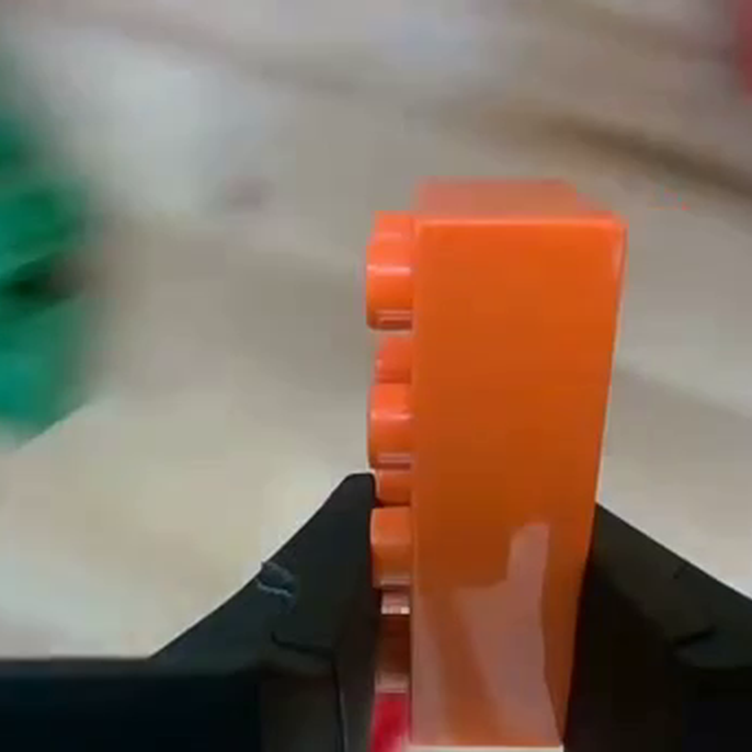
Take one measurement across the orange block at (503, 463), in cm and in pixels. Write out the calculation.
Actual size: about 2.4 cm
Opposite edges: (373, 463), (597, 463)
Size in pixels = 597 - 373 = 224 px
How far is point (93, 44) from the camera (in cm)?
14.1
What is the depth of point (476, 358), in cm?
6.9
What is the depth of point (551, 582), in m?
0.077
